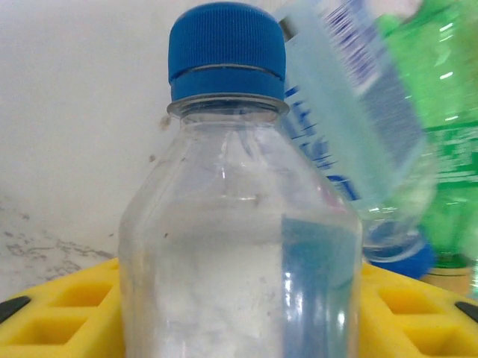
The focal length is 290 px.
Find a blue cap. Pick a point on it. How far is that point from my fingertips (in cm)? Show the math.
Where the fingertips would meet: at (240, 268), depth ≈ 9.5 cm
Blue cap: at (225, 36), depth ≈ 6.3 cm
Ahead = object depth − fingertip depth = 6.3 − 9.5 = -3.2 cm
Right of the fingertips ≈ -0.4 cm
Down from the fingertips ≈ -6.0 cm
Distance = √(ahead² + right² + down²) = √((-3.2)² + (-0.4)² + (-6.0)²) = 6.8 cm
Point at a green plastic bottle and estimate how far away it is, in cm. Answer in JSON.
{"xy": [434, 46], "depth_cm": 14.7}
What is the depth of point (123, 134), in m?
0.114
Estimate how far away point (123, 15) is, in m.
0.115
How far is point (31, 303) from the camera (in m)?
0.063
